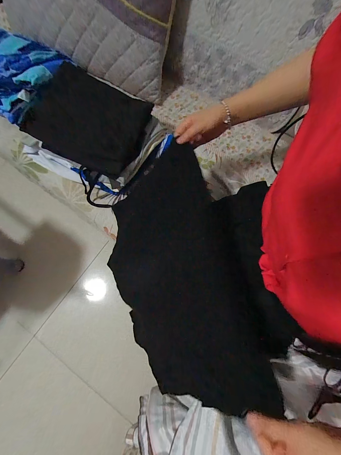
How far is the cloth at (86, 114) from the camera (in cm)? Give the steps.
Opposite edges: (36, 96), (140, 149)
Real size: about 32.9 cm
Size in the image = sqrt((140 - 36)^2 + (149 - 96)^2) = 117 px
Focal length: about 200 px
Distance = focal length * real size / size in the image = 200 * 32.9 / 117 = 56.2 cm
